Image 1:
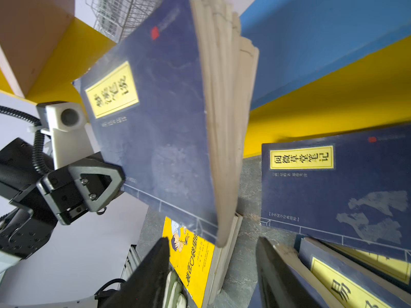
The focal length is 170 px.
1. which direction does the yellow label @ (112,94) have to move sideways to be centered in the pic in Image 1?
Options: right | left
right
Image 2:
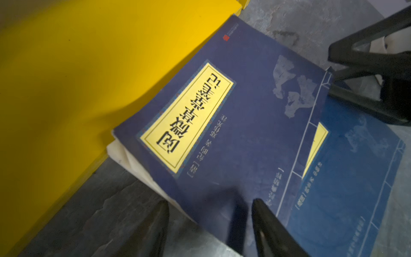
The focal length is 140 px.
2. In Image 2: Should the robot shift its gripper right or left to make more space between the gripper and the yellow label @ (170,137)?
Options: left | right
right
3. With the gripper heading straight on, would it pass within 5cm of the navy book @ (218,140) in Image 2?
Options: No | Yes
Yes
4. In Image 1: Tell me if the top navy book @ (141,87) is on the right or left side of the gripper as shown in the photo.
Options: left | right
left
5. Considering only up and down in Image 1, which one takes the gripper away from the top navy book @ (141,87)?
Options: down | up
down
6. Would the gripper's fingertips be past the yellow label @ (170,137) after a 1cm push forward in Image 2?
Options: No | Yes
No
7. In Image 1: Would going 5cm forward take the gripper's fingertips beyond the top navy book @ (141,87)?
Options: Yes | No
No
